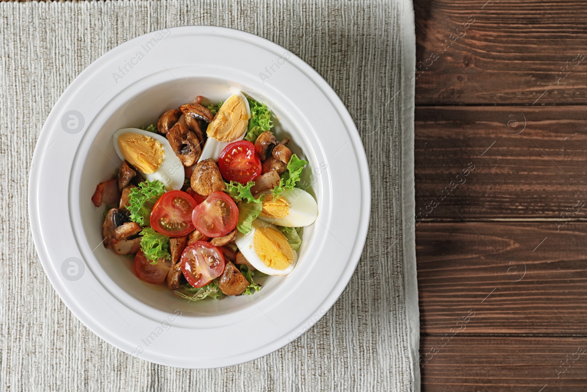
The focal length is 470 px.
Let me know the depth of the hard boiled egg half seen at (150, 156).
Its depth is about 367 millimetres.
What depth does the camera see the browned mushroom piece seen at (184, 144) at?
Somewhere near 371 millimetres.
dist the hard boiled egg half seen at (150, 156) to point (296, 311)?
About 164 millimetres.
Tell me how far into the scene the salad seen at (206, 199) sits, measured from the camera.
It's about 351 millimetres away.
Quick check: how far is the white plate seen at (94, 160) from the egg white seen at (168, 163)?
Roughly 54 millimetres in a straight line.
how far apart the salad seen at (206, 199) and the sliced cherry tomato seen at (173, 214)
approx 29 millimetres
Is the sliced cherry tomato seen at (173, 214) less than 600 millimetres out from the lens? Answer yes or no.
Yes.
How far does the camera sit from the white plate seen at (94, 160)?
It's 349 millimetres away.
